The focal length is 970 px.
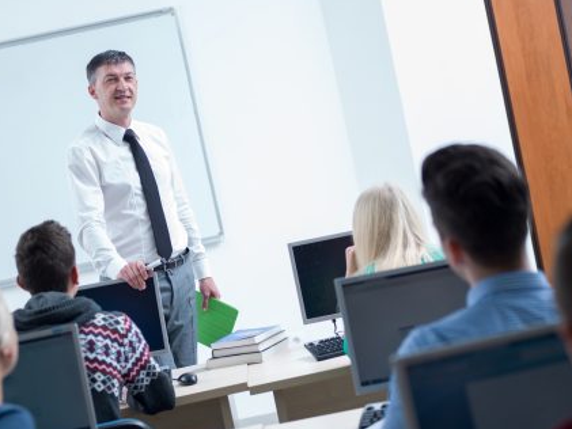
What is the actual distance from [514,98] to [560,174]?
43 centimetres

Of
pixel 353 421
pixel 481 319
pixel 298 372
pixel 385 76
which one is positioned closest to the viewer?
pixel 481 319

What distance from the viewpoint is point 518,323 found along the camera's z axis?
5.87 feet

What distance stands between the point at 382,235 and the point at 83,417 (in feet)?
3.48

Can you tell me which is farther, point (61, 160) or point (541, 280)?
point (61, 160)

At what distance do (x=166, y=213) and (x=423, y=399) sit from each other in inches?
121

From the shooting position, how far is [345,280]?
2587mm

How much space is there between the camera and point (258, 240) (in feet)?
18.5

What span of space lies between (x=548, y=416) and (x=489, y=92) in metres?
3.54

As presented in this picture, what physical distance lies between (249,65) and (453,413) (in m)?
4.43

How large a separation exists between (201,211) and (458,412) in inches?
168

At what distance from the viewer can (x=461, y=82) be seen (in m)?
4.81

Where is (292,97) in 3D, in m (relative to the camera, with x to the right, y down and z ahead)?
(0.04, -0.68, 5.67)

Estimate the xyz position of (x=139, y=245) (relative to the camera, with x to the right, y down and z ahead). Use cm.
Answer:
(-65, 14, 429)

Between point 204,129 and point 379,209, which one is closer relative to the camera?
point 379,209

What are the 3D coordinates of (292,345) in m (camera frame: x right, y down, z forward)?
(0.03, 0.54, 4.02)

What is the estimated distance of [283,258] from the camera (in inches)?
223

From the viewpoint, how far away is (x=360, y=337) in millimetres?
2615

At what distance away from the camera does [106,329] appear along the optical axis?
3072 mm

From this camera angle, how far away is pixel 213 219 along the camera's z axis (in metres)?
5.59

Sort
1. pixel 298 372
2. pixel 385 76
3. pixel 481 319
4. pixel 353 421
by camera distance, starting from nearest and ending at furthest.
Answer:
pixel 481 319, pixel 353 421, pixel 298 372, pixel 385 76

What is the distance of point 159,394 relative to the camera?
3120 mm
